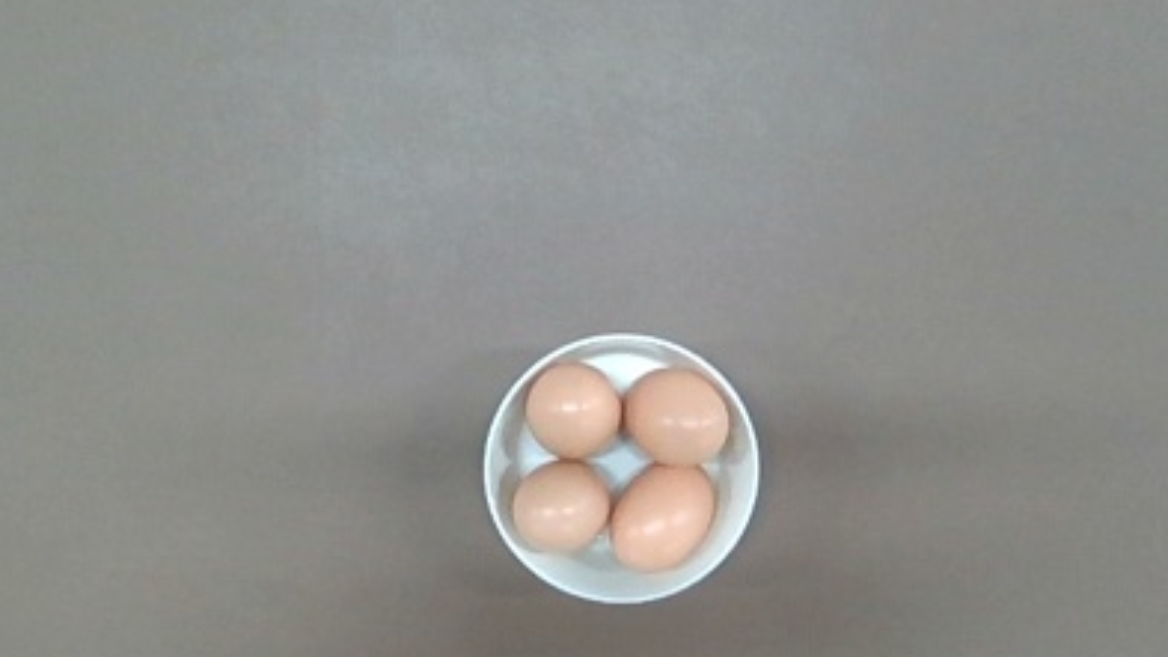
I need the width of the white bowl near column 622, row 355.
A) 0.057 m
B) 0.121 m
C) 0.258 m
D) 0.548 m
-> B
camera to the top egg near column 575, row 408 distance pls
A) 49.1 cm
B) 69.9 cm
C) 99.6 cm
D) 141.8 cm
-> A
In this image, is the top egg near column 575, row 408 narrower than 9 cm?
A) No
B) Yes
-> B
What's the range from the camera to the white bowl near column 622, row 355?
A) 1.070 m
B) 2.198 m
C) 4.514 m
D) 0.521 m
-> D
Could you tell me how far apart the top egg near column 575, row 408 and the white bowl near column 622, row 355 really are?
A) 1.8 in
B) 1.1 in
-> A
